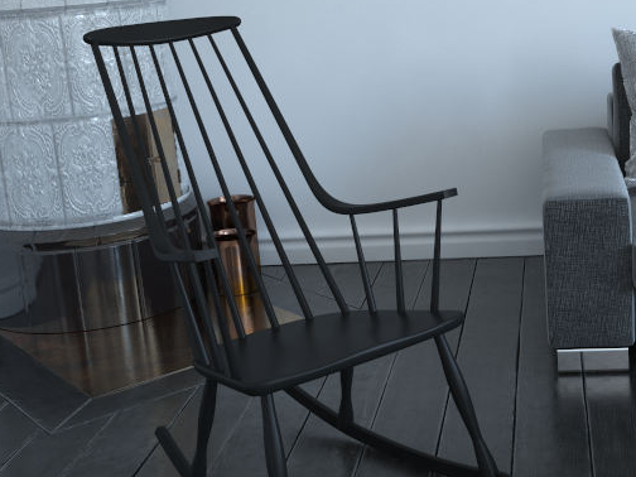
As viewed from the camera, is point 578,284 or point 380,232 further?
point 380,232

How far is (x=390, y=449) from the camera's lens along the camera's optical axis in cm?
255

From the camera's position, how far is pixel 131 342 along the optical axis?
3.50 meters

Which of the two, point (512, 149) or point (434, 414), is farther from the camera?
point (512, 149)

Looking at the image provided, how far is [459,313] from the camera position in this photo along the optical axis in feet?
7.43

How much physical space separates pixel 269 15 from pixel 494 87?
0.84 m

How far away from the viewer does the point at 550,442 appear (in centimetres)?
254

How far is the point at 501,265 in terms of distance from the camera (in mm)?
3912

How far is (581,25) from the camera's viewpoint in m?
3.76

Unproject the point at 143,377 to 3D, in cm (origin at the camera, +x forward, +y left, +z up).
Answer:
(320, 49, -39)

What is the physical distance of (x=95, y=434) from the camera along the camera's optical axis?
2.86 metres

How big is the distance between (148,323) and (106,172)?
0.51m

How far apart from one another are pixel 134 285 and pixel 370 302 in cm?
139

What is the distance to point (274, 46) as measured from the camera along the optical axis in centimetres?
399

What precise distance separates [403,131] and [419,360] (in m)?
1.13

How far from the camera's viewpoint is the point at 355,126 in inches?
158

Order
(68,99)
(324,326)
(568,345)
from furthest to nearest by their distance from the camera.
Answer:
(68,99)
(568,345)
(324,326)

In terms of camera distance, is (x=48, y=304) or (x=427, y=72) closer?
(x=48, y=304)

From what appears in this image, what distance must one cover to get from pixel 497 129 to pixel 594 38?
0.47m

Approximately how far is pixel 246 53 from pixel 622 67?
126cm

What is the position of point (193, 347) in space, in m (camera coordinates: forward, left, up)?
(2.34, 0.25, -0.22)

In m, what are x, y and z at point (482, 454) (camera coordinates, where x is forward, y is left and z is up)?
(2.30, -0.34, -0.45)

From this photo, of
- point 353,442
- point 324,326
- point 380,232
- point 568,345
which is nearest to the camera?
point 324,326
